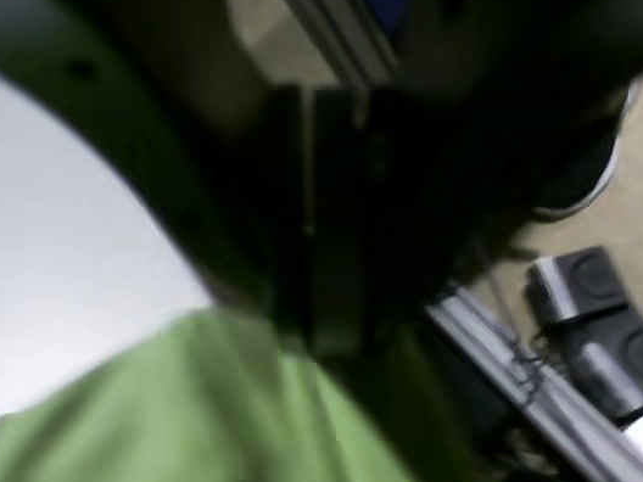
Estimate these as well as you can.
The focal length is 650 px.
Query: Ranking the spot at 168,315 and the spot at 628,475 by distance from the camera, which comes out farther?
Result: the spot at 628,475
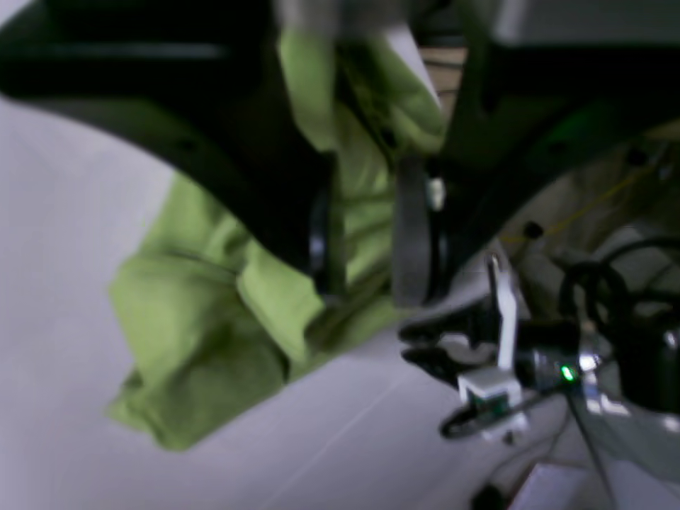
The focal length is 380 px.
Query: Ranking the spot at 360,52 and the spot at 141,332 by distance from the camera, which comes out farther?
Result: the spot at 360,52
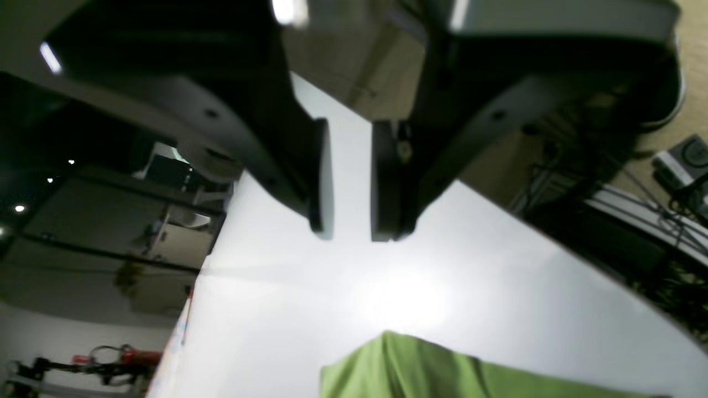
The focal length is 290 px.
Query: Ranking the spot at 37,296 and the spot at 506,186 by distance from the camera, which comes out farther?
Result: the spot at 37,296
